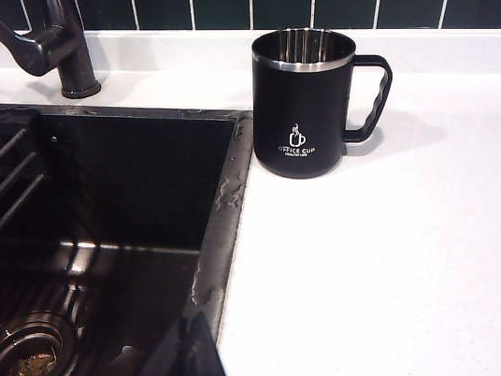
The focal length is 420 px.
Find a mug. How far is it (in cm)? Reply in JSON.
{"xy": [303, 105], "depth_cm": 33.6}
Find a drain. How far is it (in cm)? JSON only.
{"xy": [21, 362], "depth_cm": 48.9}
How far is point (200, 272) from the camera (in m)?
0.296
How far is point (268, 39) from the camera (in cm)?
37.3
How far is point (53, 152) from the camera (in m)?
0.519
